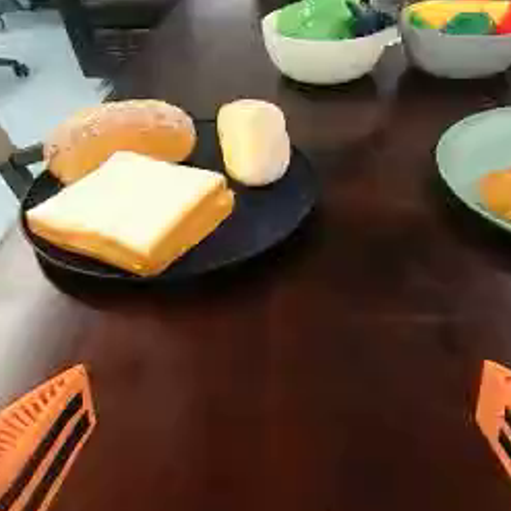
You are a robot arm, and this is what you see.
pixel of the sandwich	(x=131, y=212)
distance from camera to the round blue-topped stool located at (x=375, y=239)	Round blue-topped stool not found
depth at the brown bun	43.5 cm
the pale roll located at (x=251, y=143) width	6.2 cm
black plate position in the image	(x=269, y=220)
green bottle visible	No
